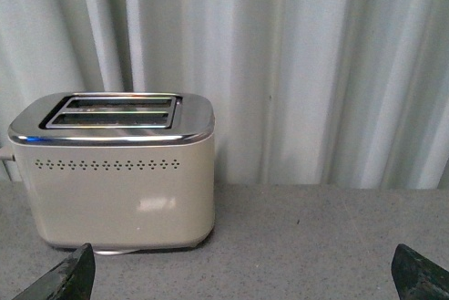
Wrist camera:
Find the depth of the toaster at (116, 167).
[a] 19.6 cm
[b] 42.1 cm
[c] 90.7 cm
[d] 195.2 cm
[b] 42.1 cm
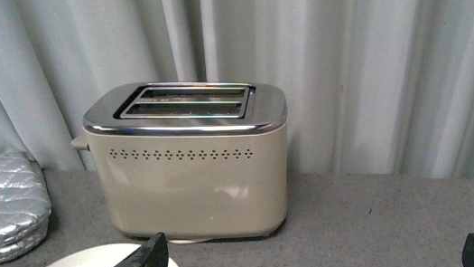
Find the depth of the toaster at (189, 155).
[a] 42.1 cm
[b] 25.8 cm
[a] 42.1 cm
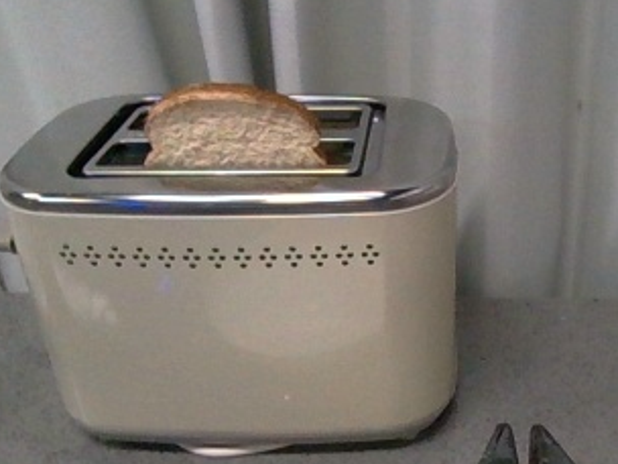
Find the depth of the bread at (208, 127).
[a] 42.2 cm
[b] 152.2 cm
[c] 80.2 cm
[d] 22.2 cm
[a] 42.2 cm
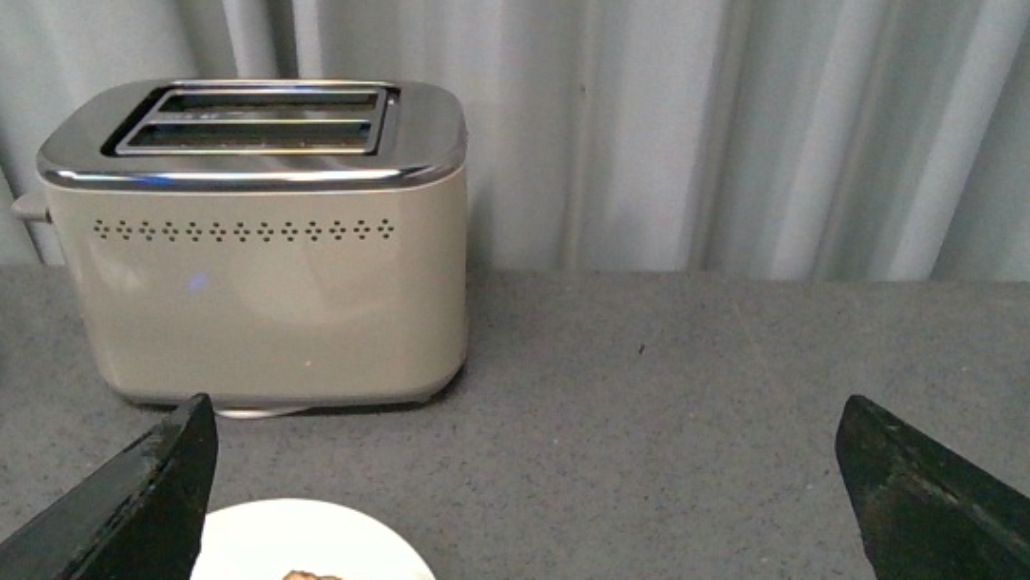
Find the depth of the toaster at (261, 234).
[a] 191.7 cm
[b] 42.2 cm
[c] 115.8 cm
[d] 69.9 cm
[b] 42.2 cm
